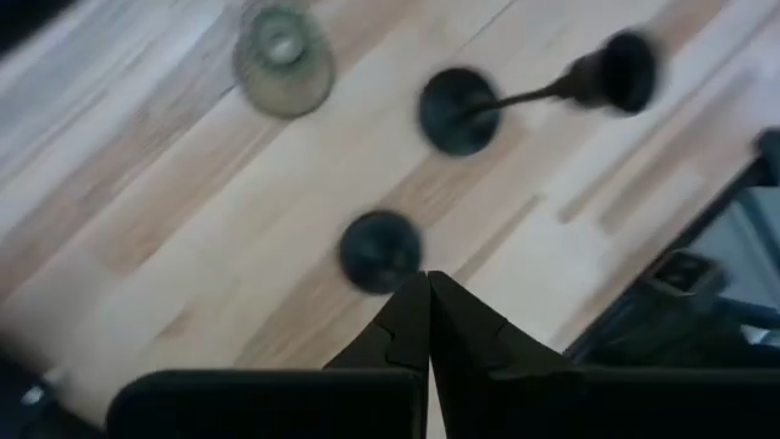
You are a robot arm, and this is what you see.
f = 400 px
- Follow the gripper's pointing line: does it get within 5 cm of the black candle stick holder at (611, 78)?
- no
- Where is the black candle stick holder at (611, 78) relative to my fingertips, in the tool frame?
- right: 7.3 cm, up: 5.6 cm, forward: 6.4 cm
